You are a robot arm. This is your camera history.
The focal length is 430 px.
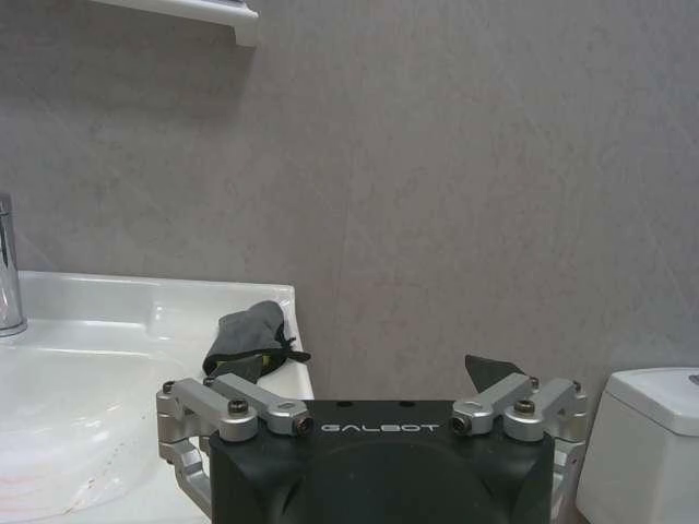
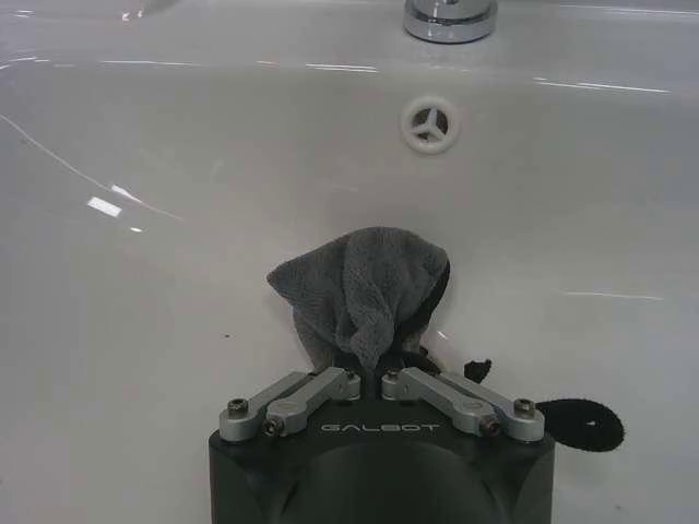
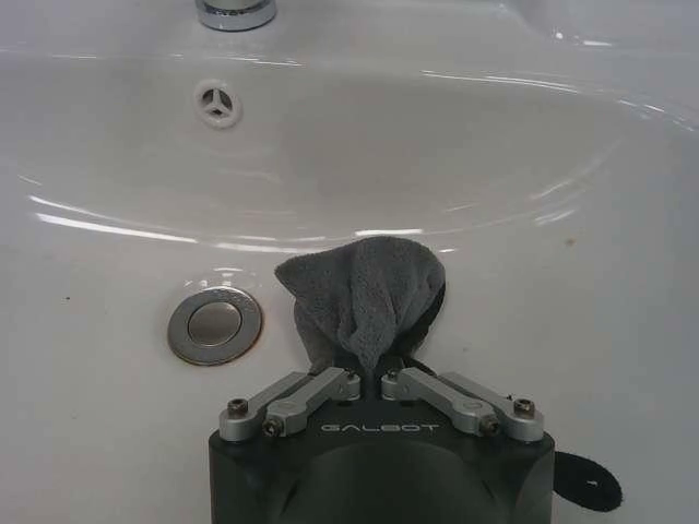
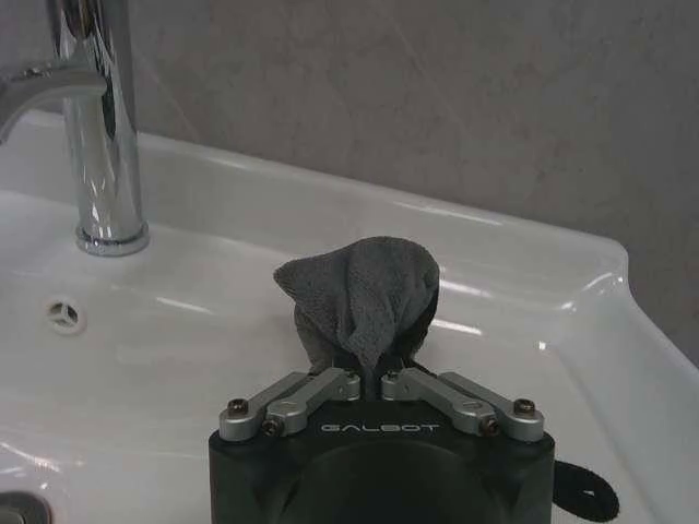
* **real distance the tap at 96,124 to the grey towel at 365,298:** 20.0 cm
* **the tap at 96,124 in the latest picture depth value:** 25.7 cm
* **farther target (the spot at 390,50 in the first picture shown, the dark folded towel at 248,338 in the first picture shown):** The spot at 390,50 in the first picture shown
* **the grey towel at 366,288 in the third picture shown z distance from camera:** 18.8 cm
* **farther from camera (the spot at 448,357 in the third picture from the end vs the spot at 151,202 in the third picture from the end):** The spot at 151,202 in the third picture from the end
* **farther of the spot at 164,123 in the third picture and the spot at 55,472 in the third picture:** The spot at 164,123 in the third picture
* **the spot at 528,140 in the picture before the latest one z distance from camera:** 24.1 cm
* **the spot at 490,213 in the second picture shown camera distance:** 21.9 cm
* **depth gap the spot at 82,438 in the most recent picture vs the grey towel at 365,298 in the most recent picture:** 9.9 cm
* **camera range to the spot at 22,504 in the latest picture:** 26.5 cm
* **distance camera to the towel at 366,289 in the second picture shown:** 18.9 cm
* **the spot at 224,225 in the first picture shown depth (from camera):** 68.9 cm
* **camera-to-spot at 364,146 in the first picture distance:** 70.2 cm
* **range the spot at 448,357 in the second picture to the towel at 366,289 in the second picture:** 7.0 cm
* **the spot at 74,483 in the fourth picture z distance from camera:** 27.4 cm
